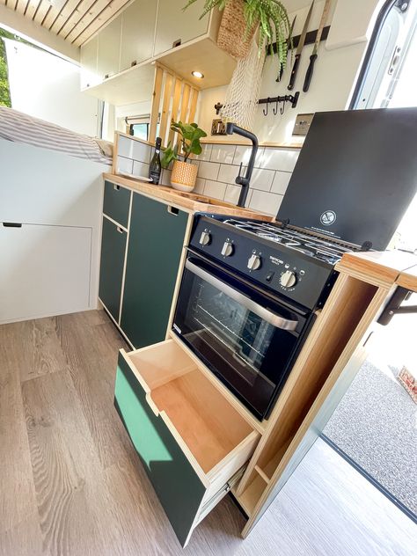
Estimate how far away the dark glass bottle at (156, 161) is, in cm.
156.2
